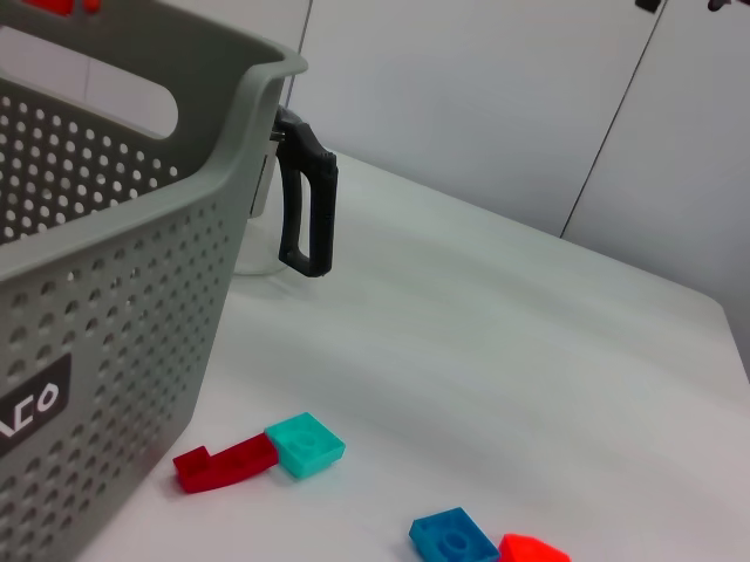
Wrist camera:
After turning the printed photo 180 degrees, which side of the blue block at (447, 537) is the black handle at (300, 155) on, right or left?
right
From the camera's view, does putting your hand on the left side of the black handle and pushing move the black handle toward the blue block at (447, 537)?
yes
